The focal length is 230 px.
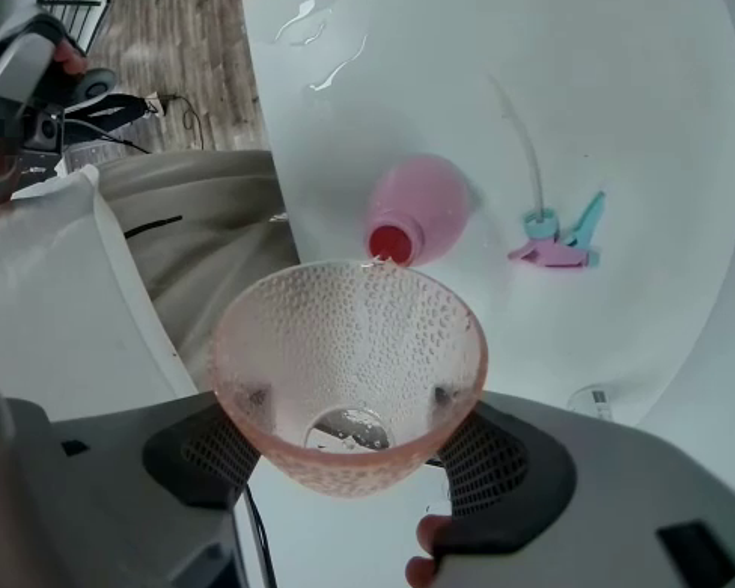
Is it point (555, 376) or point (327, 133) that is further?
point (555, 376)

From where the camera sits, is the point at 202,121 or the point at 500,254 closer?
the point at 500,254

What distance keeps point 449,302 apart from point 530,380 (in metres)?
0.319

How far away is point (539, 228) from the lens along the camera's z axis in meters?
0.176

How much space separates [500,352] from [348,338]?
0.268 meters

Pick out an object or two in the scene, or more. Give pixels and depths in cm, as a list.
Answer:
- cup (353, 344): 10.3 cm

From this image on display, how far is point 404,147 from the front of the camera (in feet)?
0.657

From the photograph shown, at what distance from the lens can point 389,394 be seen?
10.9 centimetres

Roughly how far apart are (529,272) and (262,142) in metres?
1.368

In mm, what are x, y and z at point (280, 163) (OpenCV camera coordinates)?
(-108, -164, 248)

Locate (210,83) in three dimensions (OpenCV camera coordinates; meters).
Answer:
(-0.966, -1.298, 0.889)

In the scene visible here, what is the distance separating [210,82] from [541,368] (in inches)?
77.03

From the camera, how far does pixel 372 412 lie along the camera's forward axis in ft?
0.372

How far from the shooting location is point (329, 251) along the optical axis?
0.293 meters

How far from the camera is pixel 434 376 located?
0.091 m

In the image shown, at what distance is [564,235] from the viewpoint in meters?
0.183

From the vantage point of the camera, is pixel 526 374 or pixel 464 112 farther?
pixel 526 374

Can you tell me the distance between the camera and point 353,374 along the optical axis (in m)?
0.108
